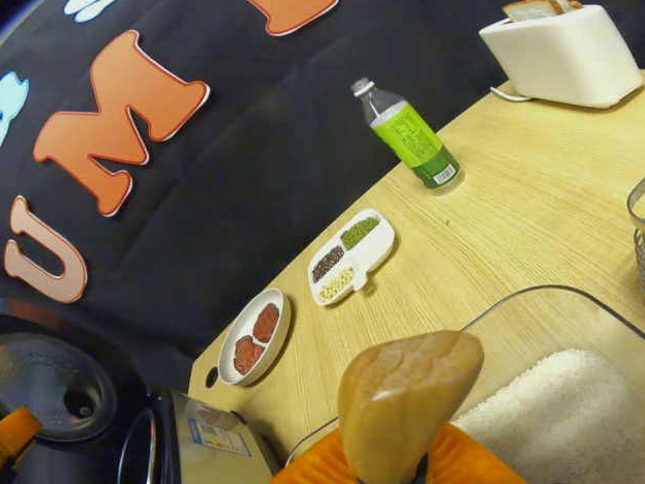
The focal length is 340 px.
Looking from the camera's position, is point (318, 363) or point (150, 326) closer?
point (318, 363)

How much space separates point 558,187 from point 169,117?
0.655m

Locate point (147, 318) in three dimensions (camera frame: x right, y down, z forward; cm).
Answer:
(-46.0, 20.4, 74.7)

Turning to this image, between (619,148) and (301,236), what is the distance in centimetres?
60.3

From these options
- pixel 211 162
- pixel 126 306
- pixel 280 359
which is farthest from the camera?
pixel 126 306

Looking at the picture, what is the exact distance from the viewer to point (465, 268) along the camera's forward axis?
0.311 m

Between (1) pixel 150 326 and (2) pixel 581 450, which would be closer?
(2) pixel 581 450

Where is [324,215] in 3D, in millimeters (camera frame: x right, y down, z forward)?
(2, -63, 694)

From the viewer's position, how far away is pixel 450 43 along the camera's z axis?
53.0 centimetres

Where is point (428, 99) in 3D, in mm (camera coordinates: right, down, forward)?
(198, -332, 591)

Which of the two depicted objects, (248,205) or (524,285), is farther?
(248,205)

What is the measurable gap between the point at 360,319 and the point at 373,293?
0.136 feet

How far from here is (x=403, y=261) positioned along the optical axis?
1.318ft

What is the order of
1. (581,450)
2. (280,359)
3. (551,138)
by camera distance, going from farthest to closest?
1. (280,359)
2. (551,138)
3. (581,450)

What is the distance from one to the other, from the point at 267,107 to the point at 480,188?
16.70 inches

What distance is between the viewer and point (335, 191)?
0.673 metres

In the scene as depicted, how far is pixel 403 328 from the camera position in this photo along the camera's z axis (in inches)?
12.70

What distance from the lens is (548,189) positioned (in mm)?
287

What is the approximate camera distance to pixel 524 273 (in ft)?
0.811

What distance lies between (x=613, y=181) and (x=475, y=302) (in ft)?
0.646

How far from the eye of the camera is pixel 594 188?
236mm

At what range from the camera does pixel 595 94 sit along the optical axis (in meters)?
0.259

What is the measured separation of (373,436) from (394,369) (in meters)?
0.023
